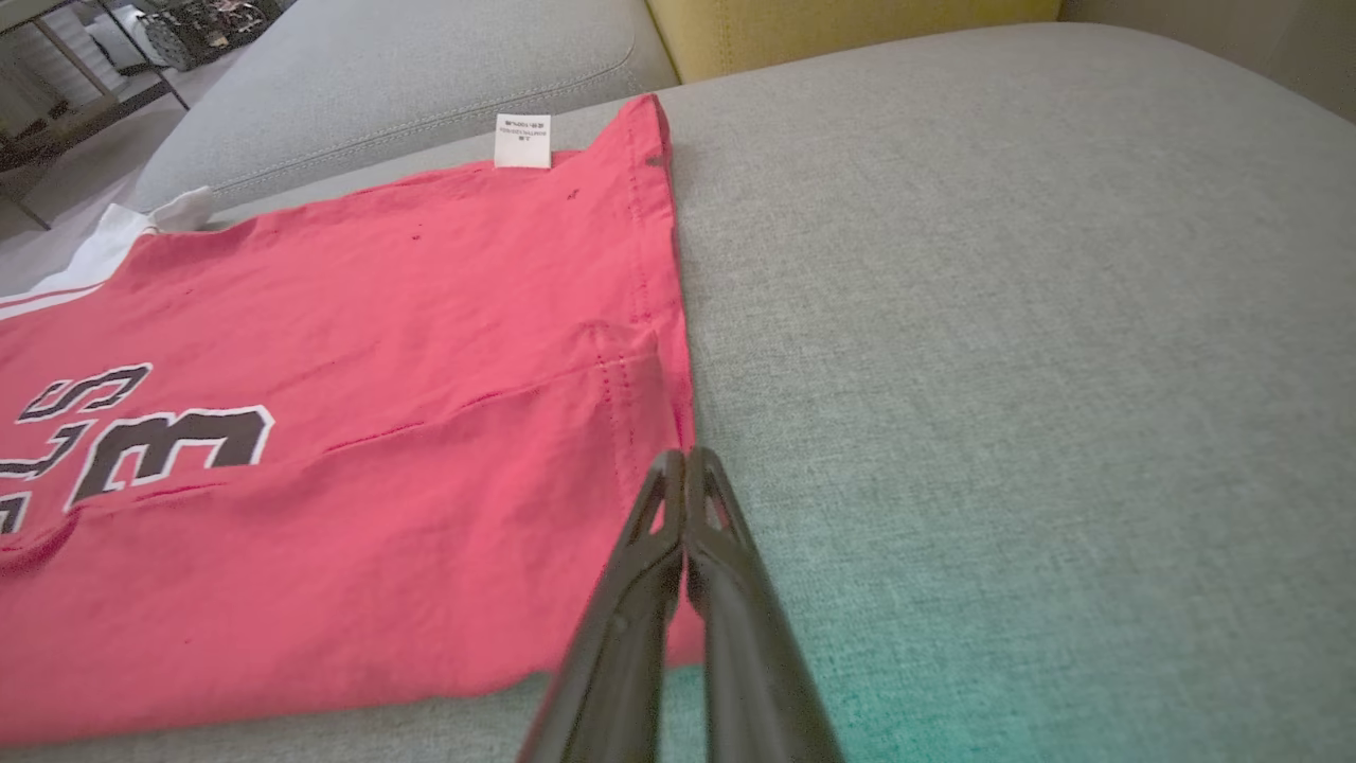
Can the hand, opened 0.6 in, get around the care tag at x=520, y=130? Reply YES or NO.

NO

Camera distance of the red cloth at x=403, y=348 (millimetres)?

Estimated at 184 mm.

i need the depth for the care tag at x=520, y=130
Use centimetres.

It's 24.9 cm away.

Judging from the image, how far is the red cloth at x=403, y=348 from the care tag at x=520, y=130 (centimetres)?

Estimated: 13.4 cm.

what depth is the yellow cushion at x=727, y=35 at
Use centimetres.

The camera is 40.0 cm from the yellow cushion at x=727, y=35.

